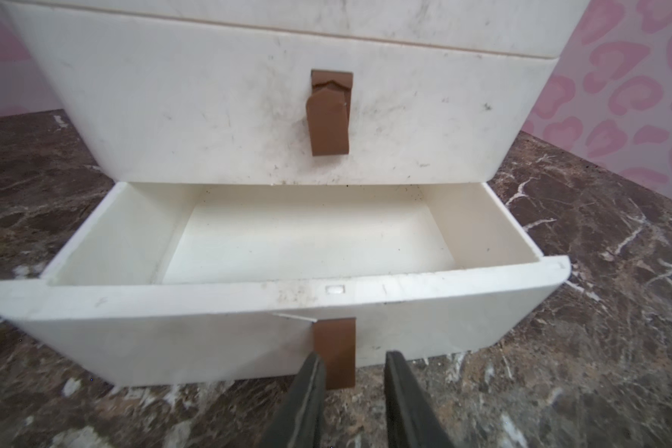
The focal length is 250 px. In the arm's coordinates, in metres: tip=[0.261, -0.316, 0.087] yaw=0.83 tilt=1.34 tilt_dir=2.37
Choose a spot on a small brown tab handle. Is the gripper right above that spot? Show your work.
Small brown tab handle: pixel (329, 101)
Spot straight below the gripper: (349, 391)
Gap right in the image ≈ -0.018 m
Gap up in the image ≈ 0.088 m
Image right, in the arm's axes = (cos(yaw), sin(yaw)) = (cos(0.83), sin(0.83)) = (0.675, 0.738)
Image up, in the arm's axes = (-sin(yaw), cos(yaw)) = (-0.738, 0.675)
Move = gap right × image right + gap up × image up = -0.018 × (0.675, 0.738) + 0.088 × (-0.738, 0.675) = (-0.077, 0.046) m
Goal = tip + move = (0.261, -0.316) + (-0.077, 0.046) = (0.184, -0.270) m
Distance to move = √((-0.077)² + 0.046²) = 0.090 m
Lined up (within 0.02 m)? 0.090 ≥ 0.02, so no
